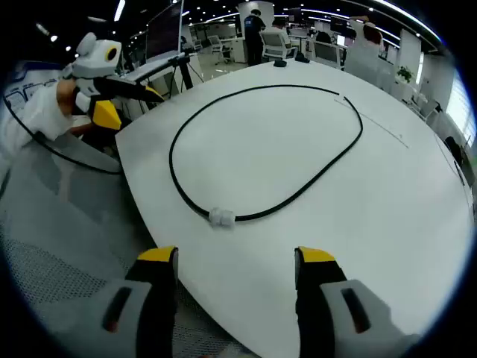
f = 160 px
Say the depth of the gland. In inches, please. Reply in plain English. The depth is 7.7 inches.
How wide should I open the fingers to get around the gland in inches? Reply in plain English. I'd put it at 1.3 inches.
